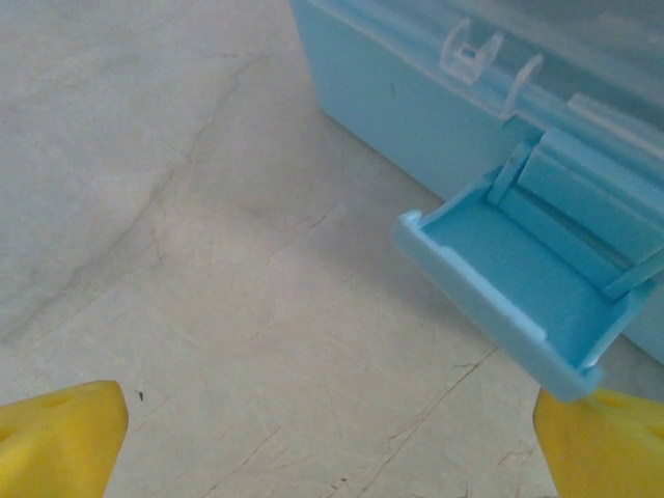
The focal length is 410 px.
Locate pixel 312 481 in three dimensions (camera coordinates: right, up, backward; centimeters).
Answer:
(-0.4, -7.4, -13.0)

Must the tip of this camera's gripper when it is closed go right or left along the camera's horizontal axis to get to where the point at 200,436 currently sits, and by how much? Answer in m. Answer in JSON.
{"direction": "left", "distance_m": 0.044}

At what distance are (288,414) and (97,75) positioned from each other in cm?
21.3

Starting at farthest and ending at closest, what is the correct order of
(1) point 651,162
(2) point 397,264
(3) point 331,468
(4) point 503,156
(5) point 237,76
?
1. (5) point 237,76
2. (2) point 397,264
3. (3) point 331,468
4. (4) point 503,156
5. (1) point 651,162

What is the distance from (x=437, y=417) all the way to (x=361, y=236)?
7.1 centimetres

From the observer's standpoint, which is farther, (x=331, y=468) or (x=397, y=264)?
(x=397, y=264)

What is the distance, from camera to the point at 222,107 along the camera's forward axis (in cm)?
20.2

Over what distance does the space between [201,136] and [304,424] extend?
139mm

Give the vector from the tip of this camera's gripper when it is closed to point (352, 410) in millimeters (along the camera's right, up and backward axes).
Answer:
(8, -19, -44)

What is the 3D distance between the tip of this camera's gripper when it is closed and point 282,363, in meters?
0.057

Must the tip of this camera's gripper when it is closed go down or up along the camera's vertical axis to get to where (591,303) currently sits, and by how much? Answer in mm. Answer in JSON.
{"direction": "up", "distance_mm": 23}

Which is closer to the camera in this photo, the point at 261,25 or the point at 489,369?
the point at 489,369

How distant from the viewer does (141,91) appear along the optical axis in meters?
0.217

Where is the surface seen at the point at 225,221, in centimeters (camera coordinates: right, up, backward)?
(-4.3, 1.2, -17.5)

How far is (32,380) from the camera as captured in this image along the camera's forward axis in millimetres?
159

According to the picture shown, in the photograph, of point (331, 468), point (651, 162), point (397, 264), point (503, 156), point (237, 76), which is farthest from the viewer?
point (237, 76)

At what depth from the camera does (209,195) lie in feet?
0.596

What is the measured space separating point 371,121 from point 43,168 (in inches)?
6.62

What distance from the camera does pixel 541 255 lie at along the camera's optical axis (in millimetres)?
101

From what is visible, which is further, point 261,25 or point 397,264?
point 261,25

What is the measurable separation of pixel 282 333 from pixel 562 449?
9.4 centimetres

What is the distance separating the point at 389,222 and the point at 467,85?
7.4cm

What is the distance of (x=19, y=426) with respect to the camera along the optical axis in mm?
70

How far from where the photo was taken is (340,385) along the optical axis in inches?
5.54

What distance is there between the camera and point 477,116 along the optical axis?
105 millimetres

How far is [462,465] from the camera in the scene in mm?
126

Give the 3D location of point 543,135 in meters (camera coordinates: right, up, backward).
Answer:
(0.048, 0.025, -0.089)
